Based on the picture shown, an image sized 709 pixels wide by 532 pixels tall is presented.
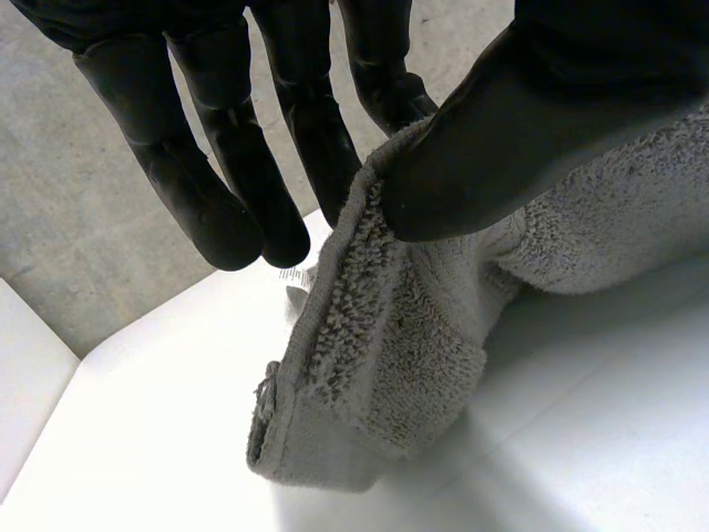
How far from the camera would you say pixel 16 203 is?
1.825 feet

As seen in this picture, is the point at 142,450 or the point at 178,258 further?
the point at 178,258

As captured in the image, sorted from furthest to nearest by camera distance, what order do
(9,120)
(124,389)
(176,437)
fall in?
(9,120) > (124,389) > (176,437)

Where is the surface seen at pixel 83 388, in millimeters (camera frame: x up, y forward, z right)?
(-140, 507, -320)

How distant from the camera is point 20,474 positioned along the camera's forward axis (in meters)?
0.39

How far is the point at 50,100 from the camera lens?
540 millimetres

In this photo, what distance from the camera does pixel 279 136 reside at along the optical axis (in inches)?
25.30

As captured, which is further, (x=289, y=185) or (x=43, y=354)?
(x=289, y=185)

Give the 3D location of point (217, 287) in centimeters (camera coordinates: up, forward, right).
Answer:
(-2.4, 58.2, -18.5)

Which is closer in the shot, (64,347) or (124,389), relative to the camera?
(124,389)

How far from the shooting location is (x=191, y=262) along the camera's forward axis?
2.126ft

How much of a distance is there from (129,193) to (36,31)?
0.688 feet

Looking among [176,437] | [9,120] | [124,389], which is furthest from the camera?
[9,120]

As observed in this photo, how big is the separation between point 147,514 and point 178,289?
1.418 ft

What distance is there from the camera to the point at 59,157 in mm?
559

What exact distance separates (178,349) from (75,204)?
0.922 feet

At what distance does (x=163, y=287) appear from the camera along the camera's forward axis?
64.4 centimetres

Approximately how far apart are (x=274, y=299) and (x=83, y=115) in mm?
368

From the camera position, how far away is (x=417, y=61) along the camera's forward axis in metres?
0.68

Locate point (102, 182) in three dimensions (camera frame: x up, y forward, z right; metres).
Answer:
(0.118, 0.582, -0.341)

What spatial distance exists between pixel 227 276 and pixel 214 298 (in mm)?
58

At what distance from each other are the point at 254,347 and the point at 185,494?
140 millimetres

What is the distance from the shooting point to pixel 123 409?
401 millimetres
